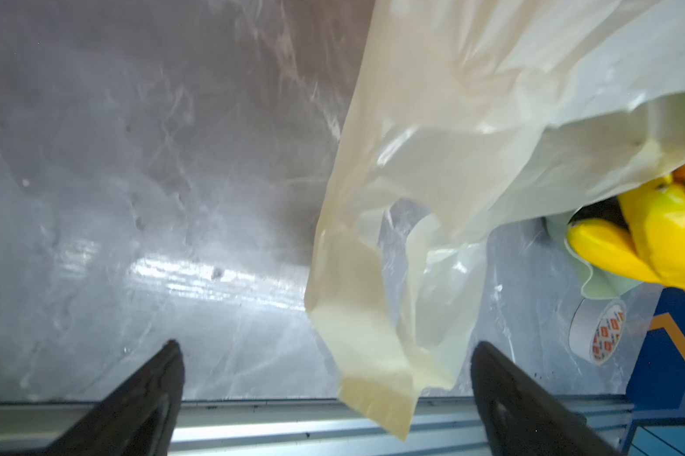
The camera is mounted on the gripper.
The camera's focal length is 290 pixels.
(1) What side-to-side motion aligns the claw with the plastic bag near 527,34?
Solution: 7.6 centimetres right
(2) Need the vertical delta between the gripper's pointing axis and the plastic bag near 527,34 in gripper coordinates.
Solution: 8.8 centimetres up
(3) gripper pushed 10 centimetres where it points... still short of the plastic bag near 527,34? (Y/N)
Solution: N
